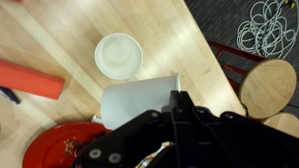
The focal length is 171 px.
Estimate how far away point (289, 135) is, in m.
0.100
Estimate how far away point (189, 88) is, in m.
0.431
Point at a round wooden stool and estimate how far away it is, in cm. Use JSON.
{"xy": [268, 88], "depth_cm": 90.3}
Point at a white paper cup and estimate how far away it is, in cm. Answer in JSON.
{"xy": [135, 100], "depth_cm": 16.9}
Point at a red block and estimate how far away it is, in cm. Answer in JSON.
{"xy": [30, 79], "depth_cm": 31.0}
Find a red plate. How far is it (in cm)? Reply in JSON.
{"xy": [44, 143], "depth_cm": 38.4}
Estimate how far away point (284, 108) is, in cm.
190.9
